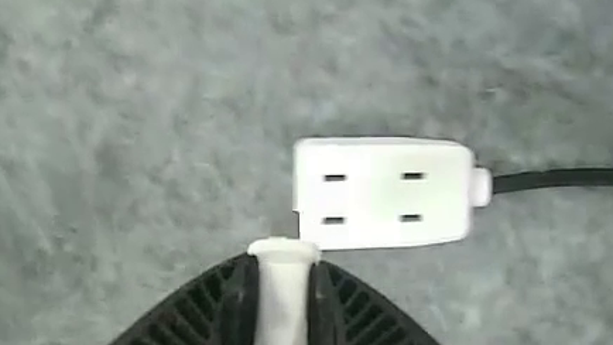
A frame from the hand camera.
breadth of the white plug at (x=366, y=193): 31 mm
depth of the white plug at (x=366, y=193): 177 mm
